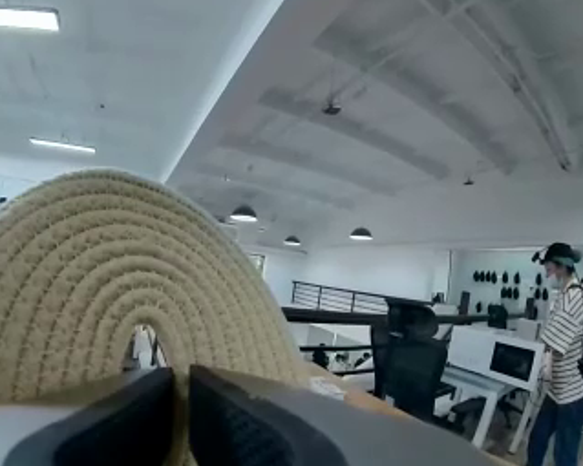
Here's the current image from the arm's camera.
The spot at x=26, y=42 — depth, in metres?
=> I'd estimate 1.909m.
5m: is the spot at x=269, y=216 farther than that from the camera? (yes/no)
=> Yes
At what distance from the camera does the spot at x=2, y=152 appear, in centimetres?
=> Looks like 346.2cm.
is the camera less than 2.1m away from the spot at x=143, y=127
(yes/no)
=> No
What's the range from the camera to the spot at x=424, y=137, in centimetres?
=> Its depth is about 478.2cm.
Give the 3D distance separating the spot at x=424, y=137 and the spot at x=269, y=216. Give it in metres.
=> The distance is about 4.248m.
